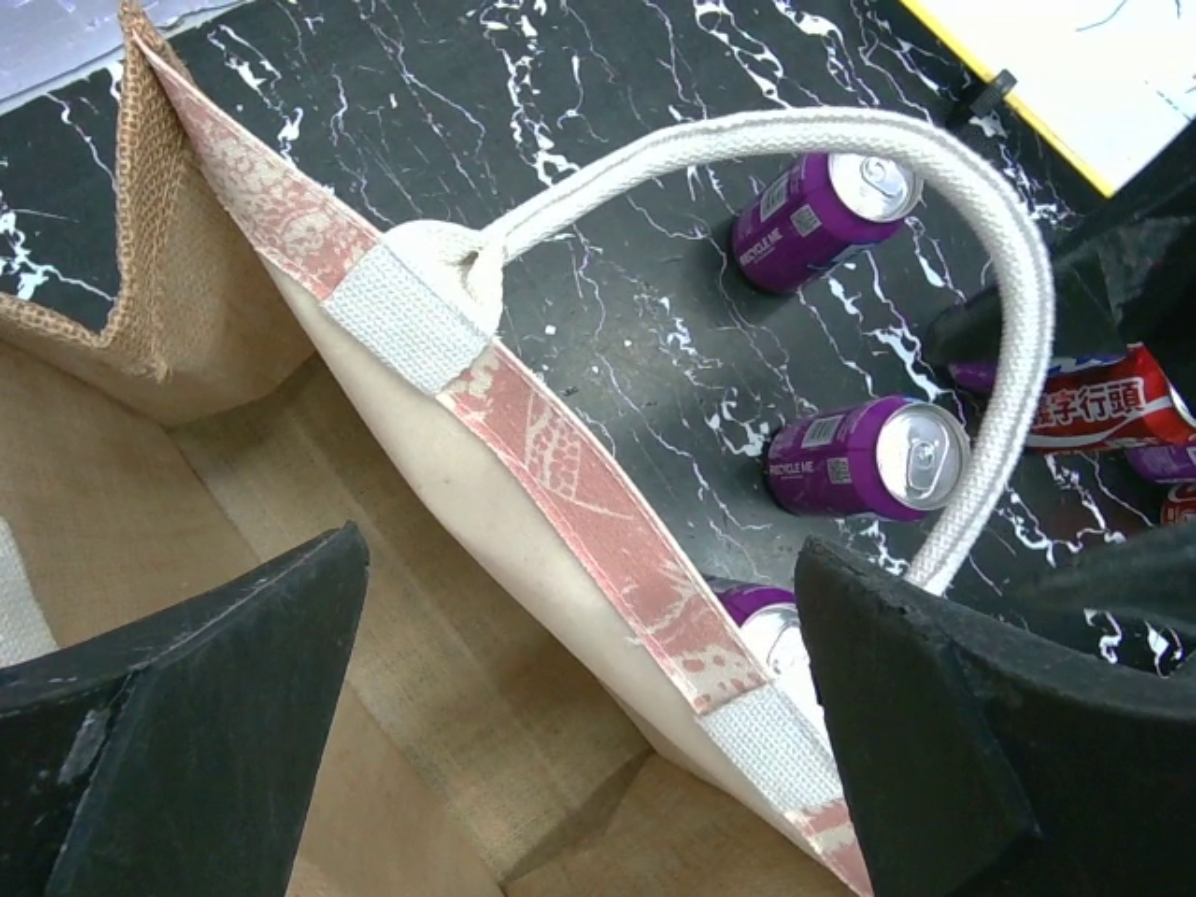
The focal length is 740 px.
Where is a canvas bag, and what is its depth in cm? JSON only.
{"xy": [400, 307], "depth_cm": 19.4}
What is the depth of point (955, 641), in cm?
8.7
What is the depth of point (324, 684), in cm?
12.6
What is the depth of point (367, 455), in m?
0.41
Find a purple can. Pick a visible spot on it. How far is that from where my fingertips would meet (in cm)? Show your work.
Where the fingertips would meet: pixel (575, 546), depth ≈ 14.9 cm
Purple can: pixel (890, 456), depth ≈ 35.8 cm
Ahead = object depth - fingertip depth = 35.8 - 14.9 = 20.9 cm
Right of the fingertips ≈ 15.2 cm
Down from the fingertips ≈ -1.7 cm
Distance = √(ahead² + right² + down²) = √(20.9² + 15.2² + (-1.7)²) = 25.9 cm
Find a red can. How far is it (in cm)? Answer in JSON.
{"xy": [1118, 406], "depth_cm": 42.2}
